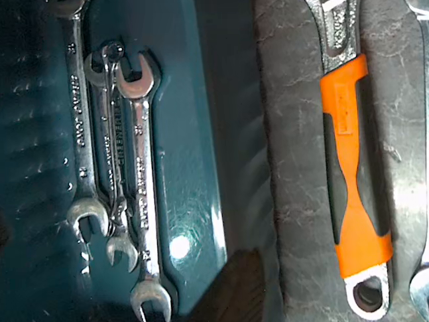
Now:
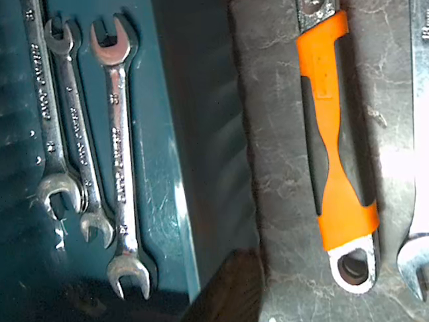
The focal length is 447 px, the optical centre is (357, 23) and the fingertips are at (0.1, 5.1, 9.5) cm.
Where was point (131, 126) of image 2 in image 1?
[154, 156]
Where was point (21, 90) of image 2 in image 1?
[58, 120]
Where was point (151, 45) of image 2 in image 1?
[196, 85]
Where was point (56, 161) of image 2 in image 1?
[86, 187]
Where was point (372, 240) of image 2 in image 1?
[386, 268]
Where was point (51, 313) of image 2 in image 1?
out of view
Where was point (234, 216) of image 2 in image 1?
[259, 244]
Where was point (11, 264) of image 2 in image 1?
[37, 288]
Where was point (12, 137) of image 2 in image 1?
[45, 165]
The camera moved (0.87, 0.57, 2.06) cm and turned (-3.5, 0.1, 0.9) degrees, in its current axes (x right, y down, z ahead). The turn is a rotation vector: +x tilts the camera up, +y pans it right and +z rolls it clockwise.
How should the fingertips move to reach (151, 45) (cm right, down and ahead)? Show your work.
Same point in image 1: (196, 85)
Lens distortion: small
With the camera's turn undone = (196, 85) rotated by (3.5, -0.1, -0.9) degrees = (197, 60)
Disparity in x = 197 - 151 = 46 px
Pixels from centre = 197 - 357 = -160 px
Depth = (focal length * move right - pixels from centre * move ahead) / disparity = (447 * 0.87 - (-160) * 2.06) / 46 = (388.89 - (-329.6)) / 46 = 718.49 / 46 = 15.6 cm
Right of the camera = (x - centre x) * depth / focal length = (151 - 357) * 15.6 / 447 = -7.2 cm
Down from the camera = (y - centre y) * depth / focal length = (45 - 23) * 15.6 / 447 = 0.8 cm
From the fingertips = (right, down, depth) - fingertips = (-7.2, 0.8, 15.6) - (0.1, 5.1, 9.5) = (-7.3, -4.3, 6.1) cm
Would closing now pinch that exact spot? no
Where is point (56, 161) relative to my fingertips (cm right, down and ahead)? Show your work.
Same point in image 1: (86, 187)
Lens distortion: small
With the camera's turn undone = (86, 187) rotated by (3.5, -0.1, -0.9) degrees = (93, 161)
Disparity in x = 93 - 56 = 37 px
Pixels from centre = 93 - 357 = -264 px
Depth = (focal length * move right - pixels from centre * move ahead) / disparity = (447 * 0.87 - (-264) * 2.06) / 37 = (388.89 - (-543.84)) / 37 = 932.73 / 37 = 25.2 cm
Right of the camera ~ -17.0 cm
Down from the camera ~ 7.3 cm
From the fingertips = (right, down, depth) - fingertips = (-17.0, 7.3, 25.2) - (0.1, 5.1, 9.5) = (-17.1, 2.2, 15.7) cm
Would closing now pinch that exact spot? no
